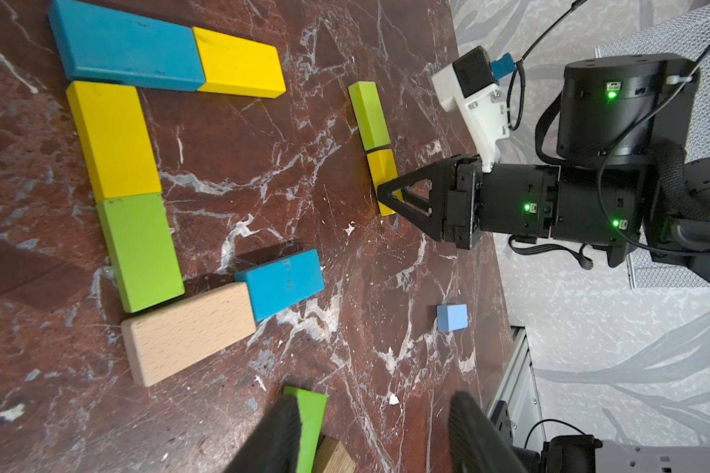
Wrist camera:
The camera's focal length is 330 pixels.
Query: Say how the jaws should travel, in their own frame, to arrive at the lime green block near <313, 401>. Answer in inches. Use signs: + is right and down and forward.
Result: (-1.6, +4.5, +3.4)
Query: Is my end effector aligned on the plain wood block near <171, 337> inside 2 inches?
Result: No
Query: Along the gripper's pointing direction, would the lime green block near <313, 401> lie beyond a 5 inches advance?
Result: No
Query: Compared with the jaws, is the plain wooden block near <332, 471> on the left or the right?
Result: left
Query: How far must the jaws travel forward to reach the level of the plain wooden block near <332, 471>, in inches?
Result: 2.8
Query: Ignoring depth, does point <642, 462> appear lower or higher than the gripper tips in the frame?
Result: Lower
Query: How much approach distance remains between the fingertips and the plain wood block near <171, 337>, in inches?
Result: 2.3
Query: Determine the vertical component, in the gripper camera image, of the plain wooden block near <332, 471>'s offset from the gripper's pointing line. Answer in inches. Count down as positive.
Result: +6.4
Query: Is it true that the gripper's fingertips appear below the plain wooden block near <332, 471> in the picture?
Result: No
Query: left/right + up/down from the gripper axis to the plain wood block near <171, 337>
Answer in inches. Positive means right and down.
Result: (-3.9, +1.3)
